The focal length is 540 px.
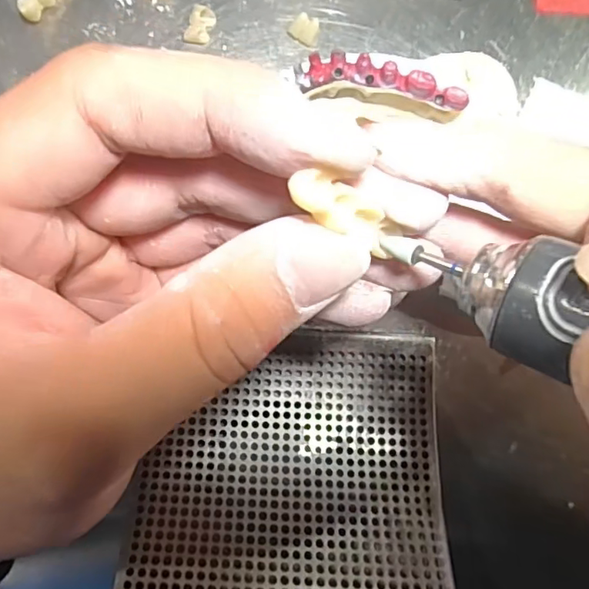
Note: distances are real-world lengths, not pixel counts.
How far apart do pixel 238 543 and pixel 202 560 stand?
12 mm

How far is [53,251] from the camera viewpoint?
0.103m

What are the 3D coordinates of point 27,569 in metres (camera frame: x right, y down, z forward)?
(-0.120, 0.122, 0.237)

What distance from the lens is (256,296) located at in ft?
0.306

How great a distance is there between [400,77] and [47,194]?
0.096m

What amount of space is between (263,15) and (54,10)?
7.7 cm

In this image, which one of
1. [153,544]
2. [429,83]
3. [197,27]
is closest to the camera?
[429,83]

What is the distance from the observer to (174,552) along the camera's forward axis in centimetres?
16.5

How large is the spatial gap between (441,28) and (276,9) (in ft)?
0.195

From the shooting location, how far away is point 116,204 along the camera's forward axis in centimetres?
10.7

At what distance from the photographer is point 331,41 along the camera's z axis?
194 mm

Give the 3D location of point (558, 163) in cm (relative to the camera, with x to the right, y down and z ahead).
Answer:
(4.7, -2.4, 10.1)

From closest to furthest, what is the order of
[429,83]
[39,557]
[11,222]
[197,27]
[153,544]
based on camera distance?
1. [11,222]
2. [429,83]
3. [153,544]
4. [197,27]
5. [39,557]

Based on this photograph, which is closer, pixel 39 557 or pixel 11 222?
pixel 11 222

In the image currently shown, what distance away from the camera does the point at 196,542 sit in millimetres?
166

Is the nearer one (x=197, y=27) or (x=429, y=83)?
(x=429, y=83)

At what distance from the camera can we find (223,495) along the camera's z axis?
17.4cm

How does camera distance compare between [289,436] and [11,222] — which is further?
[289,436]

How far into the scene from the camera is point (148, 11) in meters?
0.190

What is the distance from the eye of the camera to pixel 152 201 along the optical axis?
108 millimetres

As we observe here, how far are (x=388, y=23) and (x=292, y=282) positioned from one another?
5.60 inches

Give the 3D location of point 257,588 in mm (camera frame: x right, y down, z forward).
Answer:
(-11, 85, 160)

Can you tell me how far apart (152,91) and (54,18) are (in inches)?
5.65
